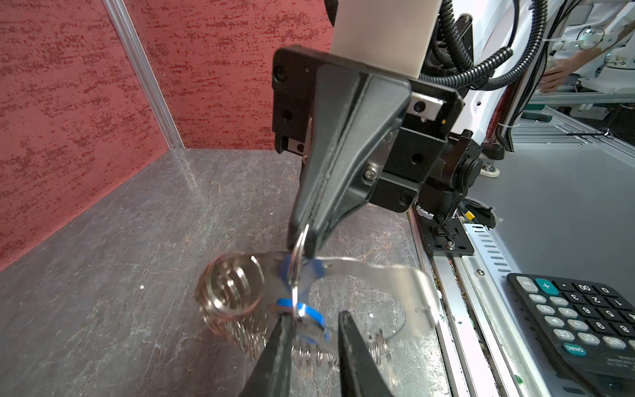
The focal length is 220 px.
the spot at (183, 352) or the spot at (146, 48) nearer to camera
The spot at (183, 352), it seems.
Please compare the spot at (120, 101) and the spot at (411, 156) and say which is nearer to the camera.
The spot at (411, 156) is the nearer one.
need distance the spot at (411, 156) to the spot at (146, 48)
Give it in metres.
roughly 0.84 metres
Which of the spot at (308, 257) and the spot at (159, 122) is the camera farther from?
It's the spot at (159, 122).
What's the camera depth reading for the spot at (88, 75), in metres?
Estimated at 0.53 metres.
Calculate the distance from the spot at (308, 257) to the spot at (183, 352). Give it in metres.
Around 0.30 metres, point to point.
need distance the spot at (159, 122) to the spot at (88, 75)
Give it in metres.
Around 0.21 metres.
